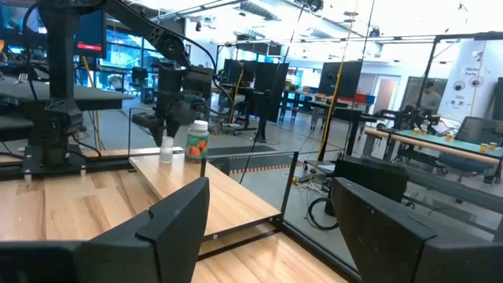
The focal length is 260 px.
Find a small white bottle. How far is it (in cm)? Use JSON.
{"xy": [167, 146], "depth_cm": 68.5}
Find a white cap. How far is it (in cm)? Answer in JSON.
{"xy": [200, 126], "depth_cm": 70.8}
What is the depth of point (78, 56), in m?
1.00
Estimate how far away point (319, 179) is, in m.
3.03
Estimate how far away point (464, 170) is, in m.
2.85
